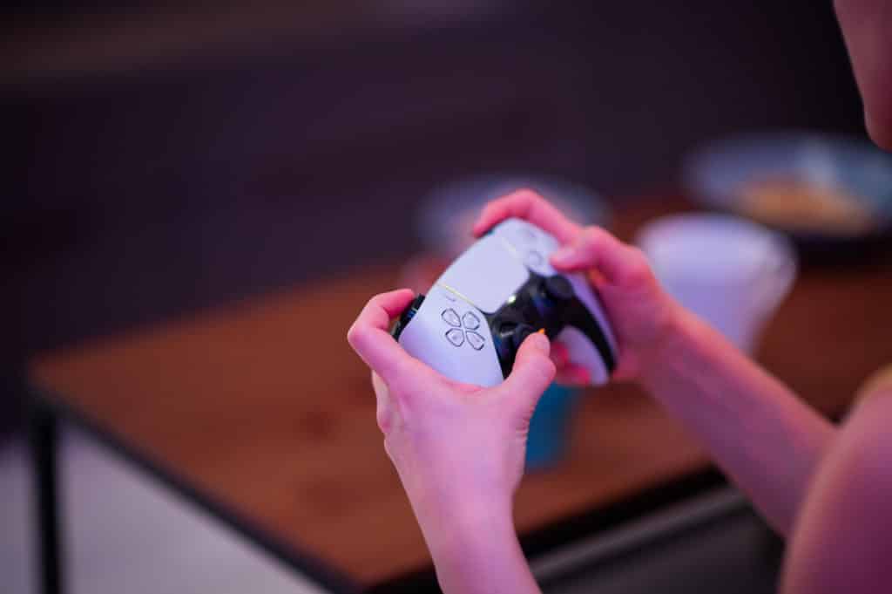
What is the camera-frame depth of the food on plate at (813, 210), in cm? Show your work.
Edges: (736, 197), (875, 219)
True span across the view ~ 14.3 cm
Span in pixels = sqrt((875 - 736)**2 + (219 - 197)**2) = 141 px
Focal length ~ 2170 px
Distance = focal length * true span / span in pixels = 2170 * 14.3 / 141 = 220.1 cm
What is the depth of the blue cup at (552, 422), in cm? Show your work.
Edges: (556, 383), (535, 469)
True span across the view ~ 6.3 cm
Span in pixels = sqrt((556 - 535)**2 + (469 - 383)**2) = 89 px
Distance = focal length * true span / span in pixels = 2170 * 6.3 / 89 = 153.6 cm
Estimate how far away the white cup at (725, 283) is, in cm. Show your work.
Edges: (648, 223), (771, 317)
True span across the view ~ 12.2 cm
Span in pixels = sqrt((771 - 648)**2 + (317 - 223)**2) = 155 px
Distance = focal length * true span / span in pixels = 2170 * 12.2 / 155 = 170.8 cm
